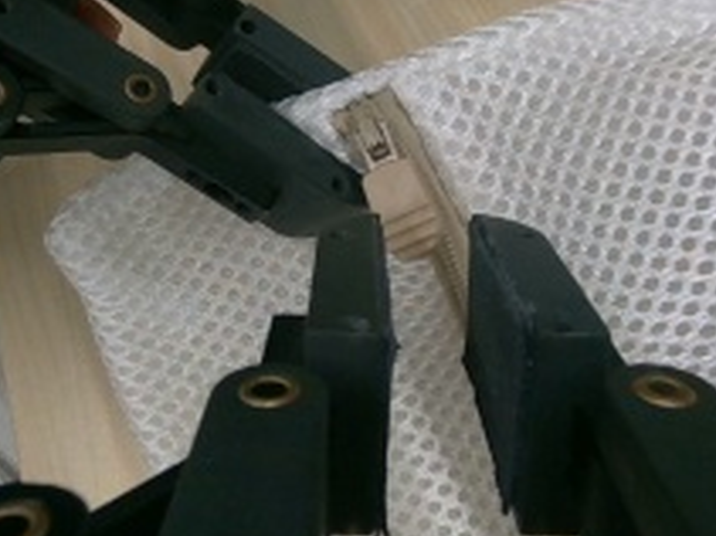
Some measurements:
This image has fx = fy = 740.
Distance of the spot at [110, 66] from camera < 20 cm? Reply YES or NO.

YES.

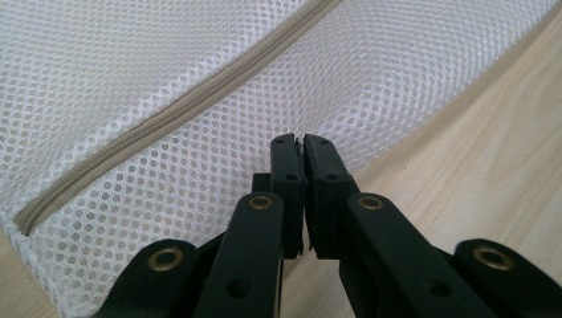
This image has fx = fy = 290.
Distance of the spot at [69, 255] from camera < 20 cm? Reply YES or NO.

YES.

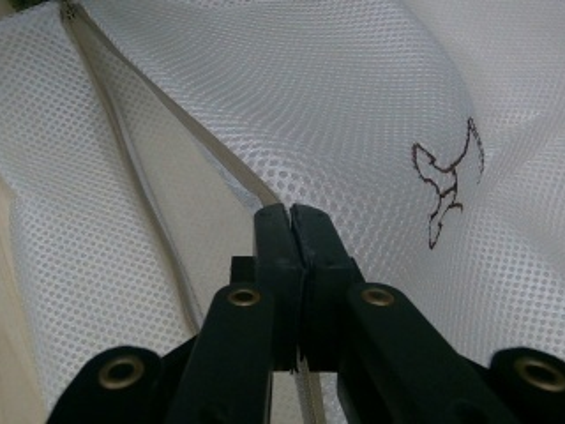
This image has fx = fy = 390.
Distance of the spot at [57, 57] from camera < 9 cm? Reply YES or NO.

NO.

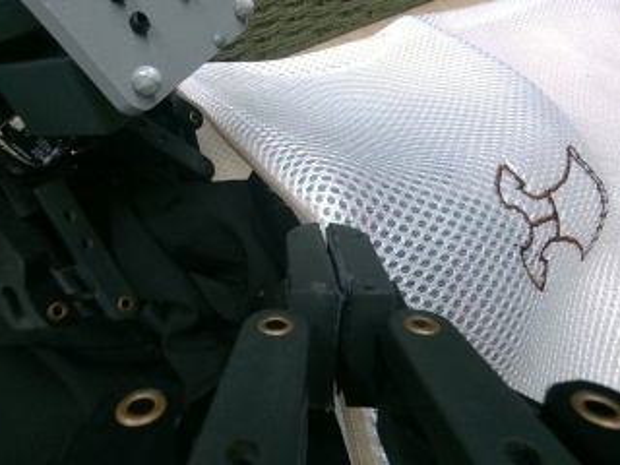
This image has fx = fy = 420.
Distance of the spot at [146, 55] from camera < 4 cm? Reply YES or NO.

NO.

